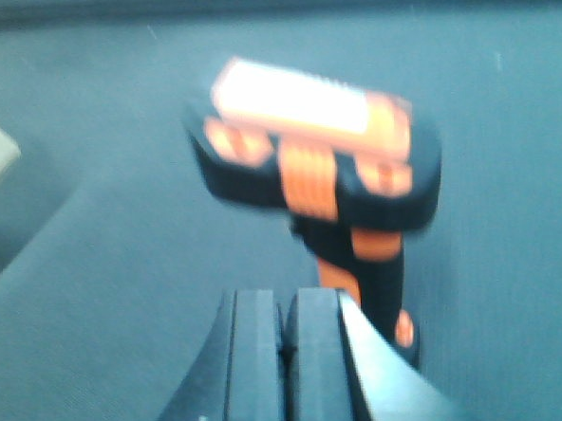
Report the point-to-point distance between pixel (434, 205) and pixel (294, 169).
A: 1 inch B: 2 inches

B: 2 inches

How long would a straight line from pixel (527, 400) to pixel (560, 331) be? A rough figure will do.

2 inches

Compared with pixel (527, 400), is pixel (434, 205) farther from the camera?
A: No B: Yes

A: No

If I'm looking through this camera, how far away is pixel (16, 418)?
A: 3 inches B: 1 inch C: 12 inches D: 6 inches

C: 12 inches

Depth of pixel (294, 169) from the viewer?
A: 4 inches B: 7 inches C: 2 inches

B: 7 inches

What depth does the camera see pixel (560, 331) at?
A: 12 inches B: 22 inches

A: 12 inches

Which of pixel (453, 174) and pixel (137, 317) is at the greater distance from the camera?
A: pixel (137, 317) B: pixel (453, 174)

B: pixel (453, 174)

